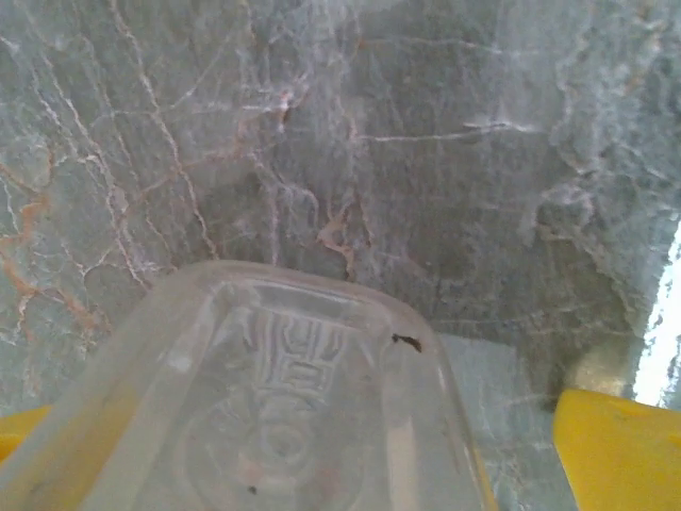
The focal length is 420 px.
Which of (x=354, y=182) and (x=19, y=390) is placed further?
(x=19, y=390)

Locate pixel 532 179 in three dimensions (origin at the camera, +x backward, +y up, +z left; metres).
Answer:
(-0.077, 0.013, -0.035)

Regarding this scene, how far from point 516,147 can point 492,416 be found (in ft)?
0.21

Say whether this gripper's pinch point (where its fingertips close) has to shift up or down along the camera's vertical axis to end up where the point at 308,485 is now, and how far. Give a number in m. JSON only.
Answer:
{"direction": "down", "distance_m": 0.021}

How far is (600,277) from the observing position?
82 mm

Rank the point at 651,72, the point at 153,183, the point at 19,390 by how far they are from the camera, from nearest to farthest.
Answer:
the point at 651,72
the point at 153,183
the point at 19,390

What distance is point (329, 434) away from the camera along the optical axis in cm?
9.8

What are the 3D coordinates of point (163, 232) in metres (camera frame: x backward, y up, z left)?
(-0.093, 0.004, 0.041)

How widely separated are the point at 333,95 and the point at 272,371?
61 mm

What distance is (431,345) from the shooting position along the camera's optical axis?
0.305ft

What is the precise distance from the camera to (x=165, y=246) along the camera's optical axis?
0.09 metres

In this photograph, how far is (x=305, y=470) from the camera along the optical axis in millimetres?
99

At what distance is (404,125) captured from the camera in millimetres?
76

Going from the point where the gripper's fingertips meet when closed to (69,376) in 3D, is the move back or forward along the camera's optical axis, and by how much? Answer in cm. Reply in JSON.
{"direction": "forward", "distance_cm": 2.2}

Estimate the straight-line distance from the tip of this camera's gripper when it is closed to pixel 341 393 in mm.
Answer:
4

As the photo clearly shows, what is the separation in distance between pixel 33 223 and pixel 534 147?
111 mm

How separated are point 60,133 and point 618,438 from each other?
12.4 cm

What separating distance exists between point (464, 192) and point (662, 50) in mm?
37

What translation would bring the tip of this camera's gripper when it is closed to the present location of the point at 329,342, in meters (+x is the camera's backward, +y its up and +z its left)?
(0.000, 0.015, 0.004)

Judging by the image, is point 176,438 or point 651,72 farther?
point 176,438

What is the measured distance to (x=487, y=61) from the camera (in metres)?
0.07

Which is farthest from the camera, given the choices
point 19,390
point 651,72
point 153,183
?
point 19,390

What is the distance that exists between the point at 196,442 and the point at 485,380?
6.9 cm

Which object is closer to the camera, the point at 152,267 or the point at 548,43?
the point at 548,43

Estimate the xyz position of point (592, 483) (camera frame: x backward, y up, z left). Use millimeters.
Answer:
(-80, -45, -48)

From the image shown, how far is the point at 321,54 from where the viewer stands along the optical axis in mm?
74

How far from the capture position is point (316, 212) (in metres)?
0.09
